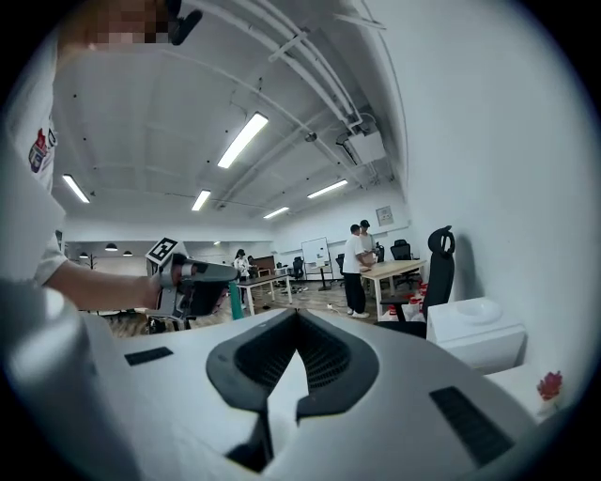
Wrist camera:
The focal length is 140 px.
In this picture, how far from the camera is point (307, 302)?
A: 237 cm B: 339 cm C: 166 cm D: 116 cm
B
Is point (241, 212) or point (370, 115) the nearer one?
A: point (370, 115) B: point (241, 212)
A
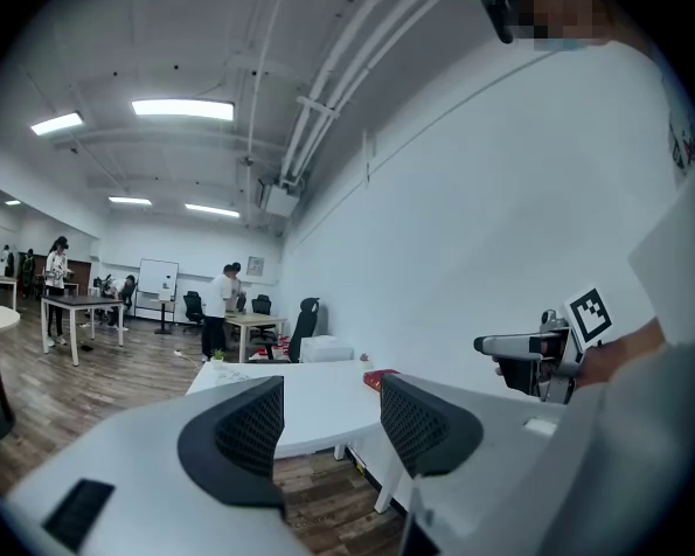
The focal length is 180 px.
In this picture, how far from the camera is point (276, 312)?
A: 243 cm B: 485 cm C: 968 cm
B
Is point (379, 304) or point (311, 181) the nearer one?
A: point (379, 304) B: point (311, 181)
A
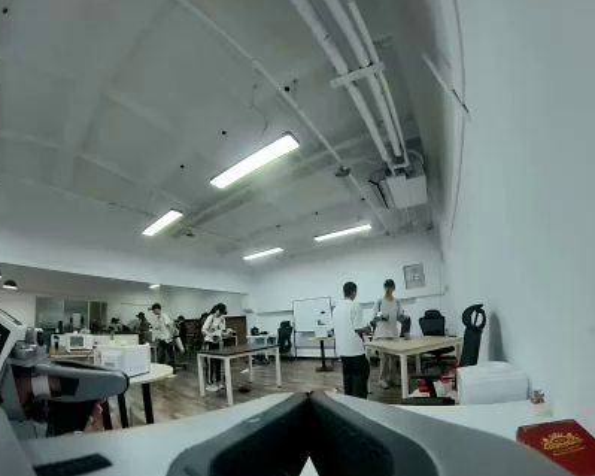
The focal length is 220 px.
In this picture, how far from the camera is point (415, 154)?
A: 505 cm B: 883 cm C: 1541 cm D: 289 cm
D
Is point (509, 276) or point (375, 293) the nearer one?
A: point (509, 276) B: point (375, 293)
A
